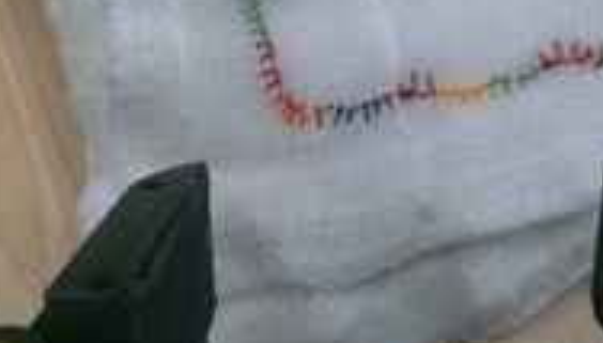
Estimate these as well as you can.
1. Estimate the distance from the camera to the spot at pixel <479, 94>.
A) 12.8 centimetres B) 19.5 centimetres
A
2. How much distance lies between the spot at pixel <418, 341> and the spot at pixel <428, 293>, point to point?
0.9 centimetres.
3. What's the depth of the spot at pixel <238, 322> in this frame?
A) 26.6 centimetres B) 5.6 centimetres C) 12.2 centimetres
C
4. Quick one: depth of the spot at pixel <277, 117>?
A) 3.0 centimetres B) 6.1 centimetres C) 12.4 centimetres D) 1.5 centimetres
C
5. What's the depth of the spot at pixel <428, 293> in this frame?
A) 4.2 centimetres B) 21.3 centimetres C) 7.2 centimetres D) 12.4 centimetres
D
